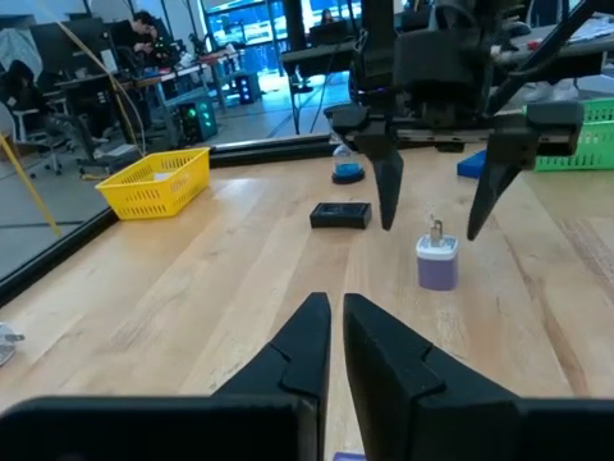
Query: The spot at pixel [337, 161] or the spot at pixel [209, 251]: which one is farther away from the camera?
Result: the spot at pixel [337, 161]
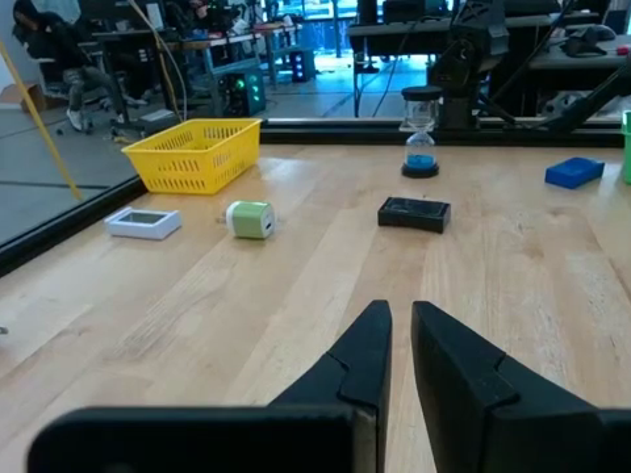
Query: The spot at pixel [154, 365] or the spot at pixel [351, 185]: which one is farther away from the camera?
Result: the spot at pixel [351, 185]
